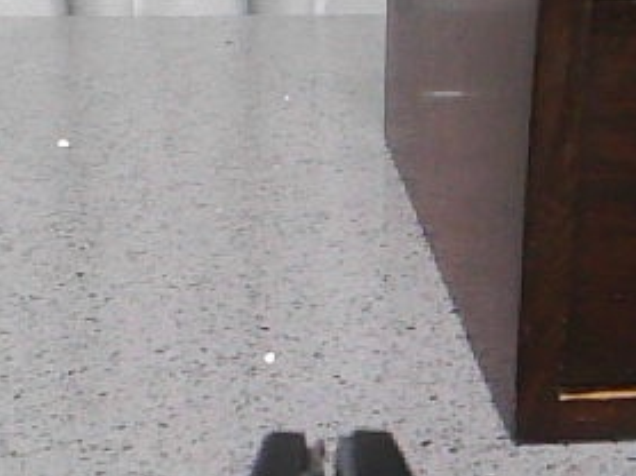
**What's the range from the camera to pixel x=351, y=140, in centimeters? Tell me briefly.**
Along the camera's viewing axis, pixel x=351, y=140 is 52.0 cm out.

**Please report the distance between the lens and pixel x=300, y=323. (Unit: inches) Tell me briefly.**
In camera coordinates, pixel x=300, y=323 has a depth of 14.1 in.

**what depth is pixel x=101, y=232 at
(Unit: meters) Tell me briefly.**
The distance from the camera to pixel x=101, y=232 is 0.423 m.

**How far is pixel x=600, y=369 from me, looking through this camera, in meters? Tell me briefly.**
Pixel x=600, y=369 appears at a camera distance of 0.287 m.

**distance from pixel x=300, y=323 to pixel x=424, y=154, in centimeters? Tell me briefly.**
As the crow flies, pixel x=300, y=323 to pixel x=424, y=154 is 9.3 cm.

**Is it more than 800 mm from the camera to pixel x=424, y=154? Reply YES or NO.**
NO

